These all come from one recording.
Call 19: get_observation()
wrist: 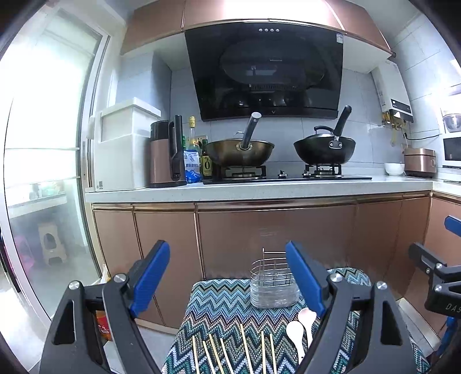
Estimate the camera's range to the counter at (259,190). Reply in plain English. Estimated at 21.1 in.
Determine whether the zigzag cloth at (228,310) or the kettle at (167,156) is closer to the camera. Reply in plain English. The closer one is the zigzag cloth.
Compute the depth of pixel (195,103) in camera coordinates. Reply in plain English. Pixel (195,103) sits about 42.7 in away.
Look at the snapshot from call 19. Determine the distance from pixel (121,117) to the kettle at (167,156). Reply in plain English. roughly 11.0 in
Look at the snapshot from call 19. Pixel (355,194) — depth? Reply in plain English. Maybe 19.7 in.
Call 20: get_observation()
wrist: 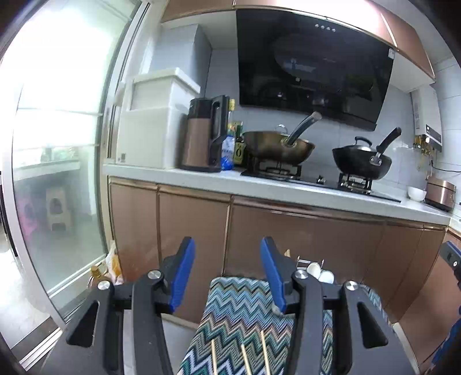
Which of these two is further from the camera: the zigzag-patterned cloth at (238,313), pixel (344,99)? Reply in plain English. The farther one is pixel (344,99).
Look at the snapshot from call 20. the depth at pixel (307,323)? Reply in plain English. Pixel (307,323) sits about 1.8 in away.
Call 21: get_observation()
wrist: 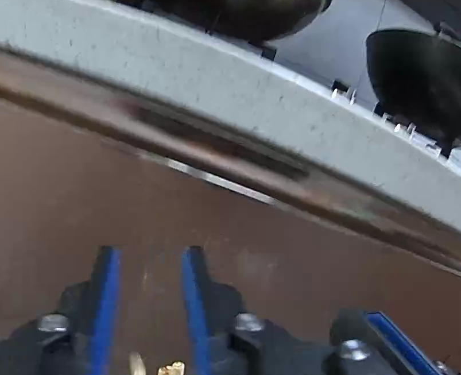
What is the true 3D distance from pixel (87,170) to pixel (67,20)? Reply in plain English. About 3.9 in apart.
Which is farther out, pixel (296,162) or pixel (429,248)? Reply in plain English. Pixel (429,248) is farther.
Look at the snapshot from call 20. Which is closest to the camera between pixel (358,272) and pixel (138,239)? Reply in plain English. Pixel (358,272) is closer to the camera.
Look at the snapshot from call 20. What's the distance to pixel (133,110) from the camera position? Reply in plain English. Roughly 21.4 in from the viewpoint.
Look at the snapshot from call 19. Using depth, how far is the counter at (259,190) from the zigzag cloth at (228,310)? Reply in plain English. Roughly 14.8 in.
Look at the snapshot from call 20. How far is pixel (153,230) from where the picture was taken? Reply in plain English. Somewhere near 24.4 in.
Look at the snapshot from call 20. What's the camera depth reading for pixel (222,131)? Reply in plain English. The depth is 20.8 in.
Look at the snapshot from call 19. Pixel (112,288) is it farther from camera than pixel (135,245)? Nope
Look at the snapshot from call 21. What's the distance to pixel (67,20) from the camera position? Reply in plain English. 7.0 in.
